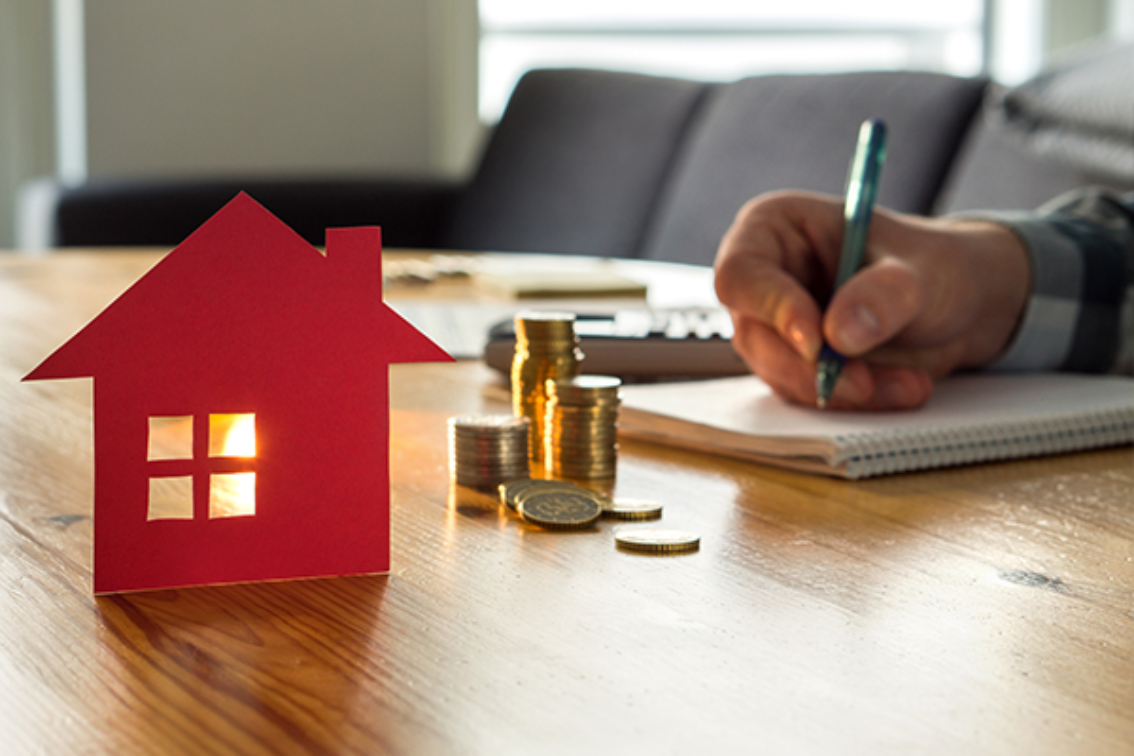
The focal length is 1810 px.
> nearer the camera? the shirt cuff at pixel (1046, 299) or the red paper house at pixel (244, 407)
the red paper house
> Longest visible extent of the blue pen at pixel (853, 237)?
12.4 cm
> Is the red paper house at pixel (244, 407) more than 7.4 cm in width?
yes
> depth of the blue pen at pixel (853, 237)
77.3 cm
